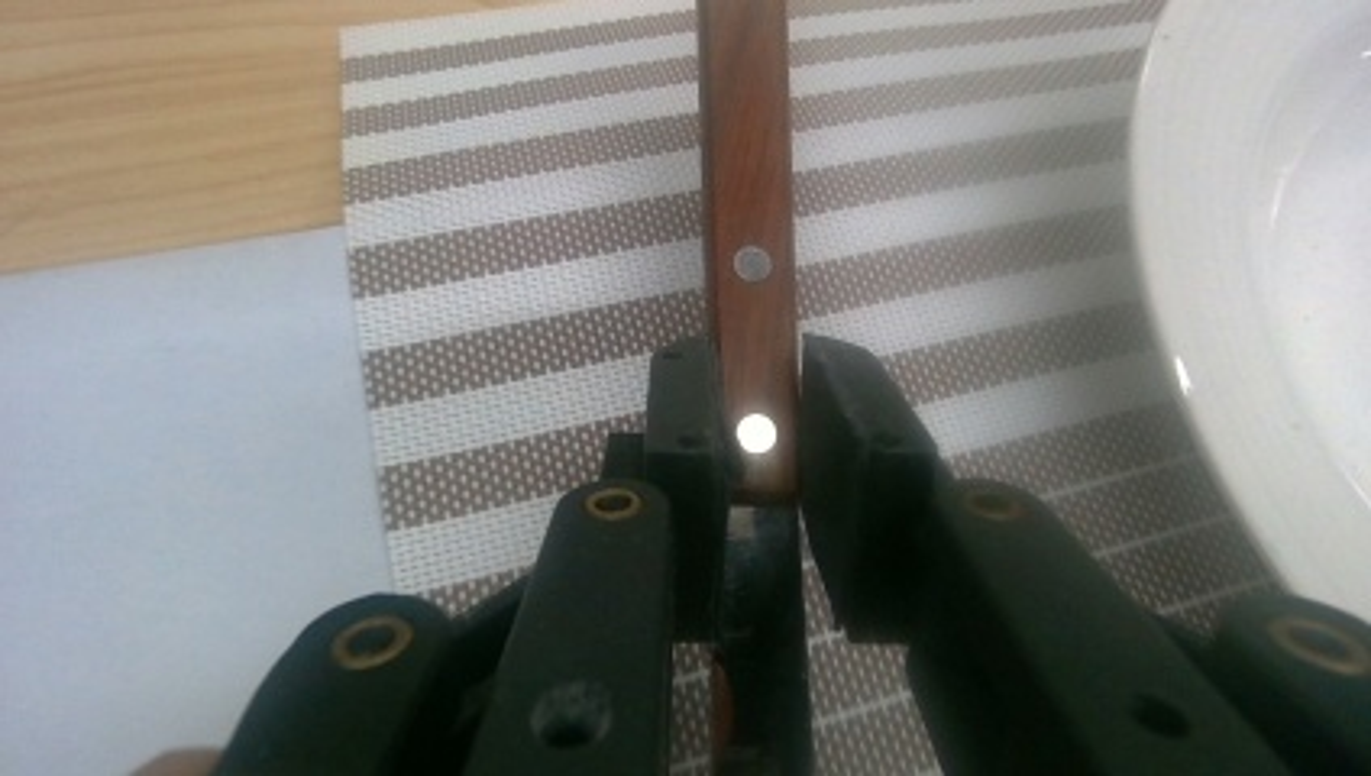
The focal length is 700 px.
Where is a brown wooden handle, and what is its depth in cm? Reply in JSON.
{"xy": [745, 63], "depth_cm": 11.6}
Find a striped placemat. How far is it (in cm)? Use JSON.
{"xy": [522, 153], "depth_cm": 15.2}
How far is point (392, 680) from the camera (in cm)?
5.5
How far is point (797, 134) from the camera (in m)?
0.160
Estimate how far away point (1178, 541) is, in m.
0.136
